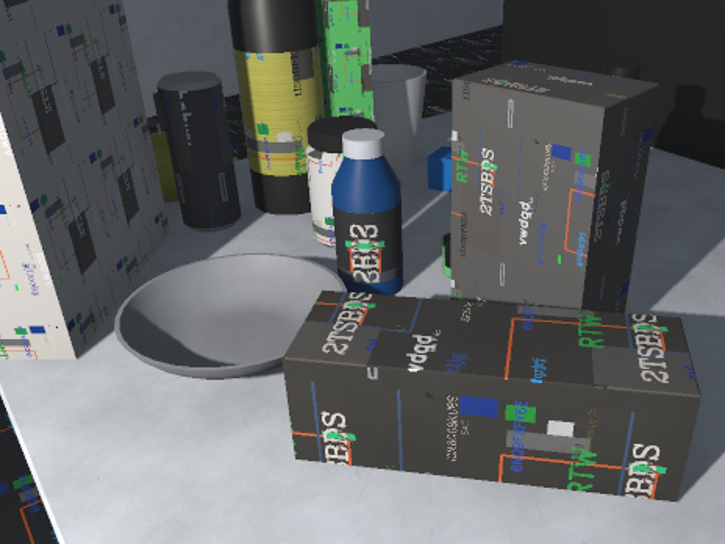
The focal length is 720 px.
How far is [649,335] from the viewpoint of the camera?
1.207 ft

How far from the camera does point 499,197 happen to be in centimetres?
43.8

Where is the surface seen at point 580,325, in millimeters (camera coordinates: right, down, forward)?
(117, 29, 380)

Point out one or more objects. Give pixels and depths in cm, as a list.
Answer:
- cup [399,110]: 76.7 cm
- box [547,185]: 40.9 cm
- bowl [222,314]: 53.8 cm

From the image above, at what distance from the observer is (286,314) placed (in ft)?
1.748

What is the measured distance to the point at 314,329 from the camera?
15.42 inches

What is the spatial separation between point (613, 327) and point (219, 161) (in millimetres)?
397

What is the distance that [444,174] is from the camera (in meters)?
0.731

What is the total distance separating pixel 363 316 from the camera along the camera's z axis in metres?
0.400

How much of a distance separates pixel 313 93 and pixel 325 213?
0.124 m

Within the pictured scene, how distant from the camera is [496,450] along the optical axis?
0.365 meters

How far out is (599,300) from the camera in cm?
44.0

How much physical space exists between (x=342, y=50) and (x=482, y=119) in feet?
0.907

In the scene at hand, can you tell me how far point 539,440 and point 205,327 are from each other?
26.5cm

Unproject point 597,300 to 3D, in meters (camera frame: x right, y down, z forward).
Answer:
(0.146, 0.018, 0.438)
